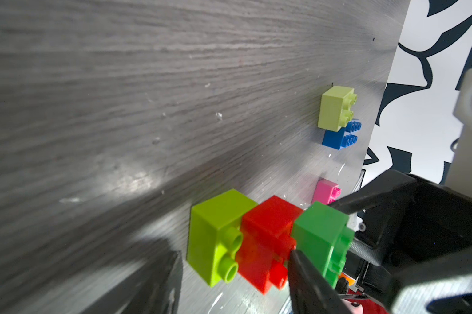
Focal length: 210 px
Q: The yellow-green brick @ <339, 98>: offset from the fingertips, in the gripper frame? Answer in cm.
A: right: 9.4cm / up: 4.3cm / forward: 11.5cm
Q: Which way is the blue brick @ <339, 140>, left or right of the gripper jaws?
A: right
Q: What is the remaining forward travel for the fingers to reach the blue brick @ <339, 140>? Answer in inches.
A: 5.3in
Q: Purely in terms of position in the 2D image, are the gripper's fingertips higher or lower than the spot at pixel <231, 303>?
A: higher
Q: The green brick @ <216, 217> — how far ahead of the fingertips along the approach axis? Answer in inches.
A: 0.3in
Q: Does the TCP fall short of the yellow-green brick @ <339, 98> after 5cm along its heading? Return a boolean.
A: true
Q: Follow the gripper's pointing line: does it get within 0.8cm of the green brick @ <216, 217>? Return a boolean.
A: false
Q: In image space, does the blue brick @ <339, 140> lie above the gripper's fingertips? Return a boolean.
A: true
